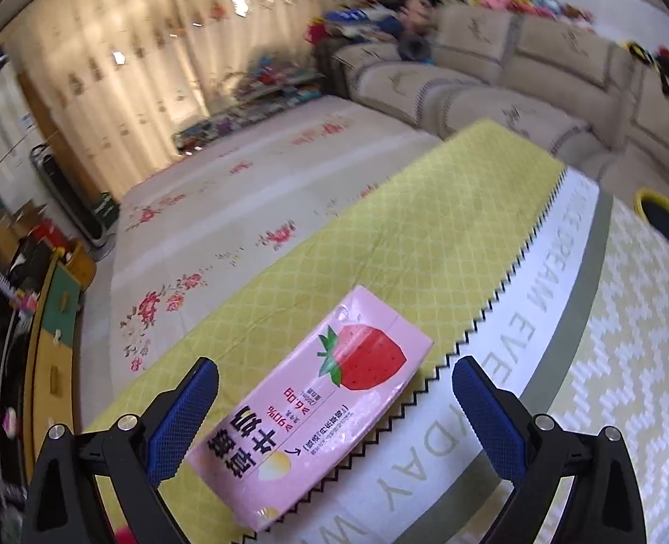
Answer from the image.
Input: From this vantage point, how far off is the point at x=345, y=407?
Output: 105 millimetres
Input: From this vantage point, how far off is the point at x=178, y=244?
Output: 1158 millimetres
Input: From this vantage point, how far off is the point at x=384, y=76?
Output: 1422 millimetres
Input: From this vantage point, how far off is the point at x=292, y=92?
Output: 1930 millimetres
